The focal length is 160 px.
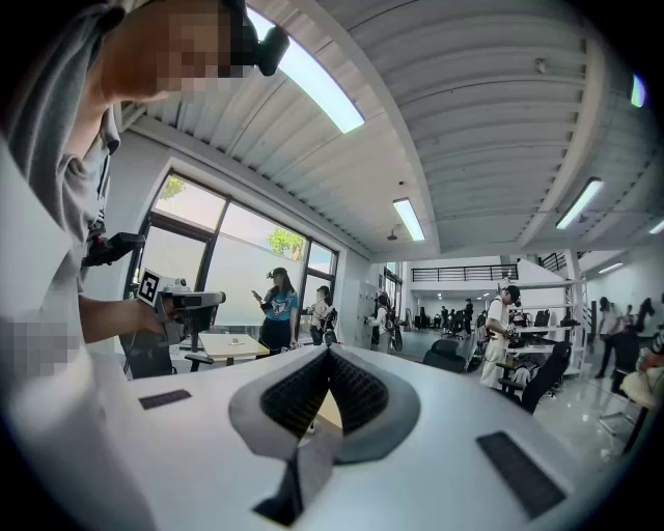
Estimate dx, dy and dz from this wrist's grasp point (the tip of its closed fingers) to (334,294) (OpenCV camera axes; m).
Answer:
(0.087, 0.549, 3.450)

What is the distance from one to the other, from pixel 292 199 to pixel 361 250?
2183 millimetres

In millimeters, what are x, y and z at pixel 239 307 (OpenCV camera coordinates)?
(-1357, 588, 2094)

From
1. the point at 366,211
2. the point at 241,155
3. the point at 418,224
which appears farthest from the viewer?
the point at 366,211

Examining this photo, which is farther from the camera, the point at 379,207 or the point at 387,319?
the point at 387,319

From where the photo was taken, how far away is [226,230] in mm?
1972

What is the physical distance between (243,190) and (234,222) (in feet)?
1.641

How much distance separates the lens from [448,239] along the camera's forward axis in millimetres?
2873

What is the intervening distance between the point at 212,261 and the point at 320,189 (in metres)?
1.824

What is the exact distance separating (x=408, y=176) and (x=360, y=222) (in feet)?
4.430

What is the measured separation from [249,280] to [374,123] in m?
2.496

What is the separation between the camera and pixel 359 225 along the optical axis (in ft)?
10.008

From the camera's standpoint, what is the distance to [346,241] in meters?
3.406

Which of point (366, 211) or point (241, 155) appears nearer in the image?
point (241, 155)

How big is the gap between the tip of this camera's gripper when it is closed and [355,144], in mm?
1852

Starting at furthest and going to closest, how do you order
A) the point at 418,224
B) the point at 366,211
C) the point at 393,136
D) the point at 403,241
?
the point at 403,241 > the point at 366,211 > the point at 418,224 > the point at 393,136

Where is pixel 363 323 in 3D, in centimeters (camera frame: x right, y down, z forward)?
(70.4, 119.9, 325.9)

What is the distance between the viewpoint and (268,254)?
2479 mm

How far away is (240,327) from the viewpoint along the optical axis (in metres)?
2.083

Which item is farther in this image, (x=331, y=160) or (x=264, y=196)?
(x=264, y=196)

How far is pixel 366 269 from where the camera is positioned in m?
4.228

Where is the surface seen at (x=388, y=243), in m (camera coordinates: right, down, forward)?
(1.378, -0.590, 3.620)

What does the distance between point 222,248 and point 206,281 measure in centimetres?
50.3

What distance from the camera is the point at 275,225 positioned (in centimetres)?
258.1

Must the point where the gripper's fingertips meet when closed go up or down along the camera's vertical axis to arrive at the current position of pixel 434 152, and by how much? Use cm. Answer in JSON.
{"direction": "up", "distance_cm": 125.5}

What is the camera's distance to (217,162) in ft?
4.785

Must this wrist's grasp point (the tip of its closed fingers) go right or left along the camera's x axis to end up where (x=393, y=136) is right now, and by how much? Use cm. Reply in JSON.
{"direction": "right", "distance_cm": 61.1}
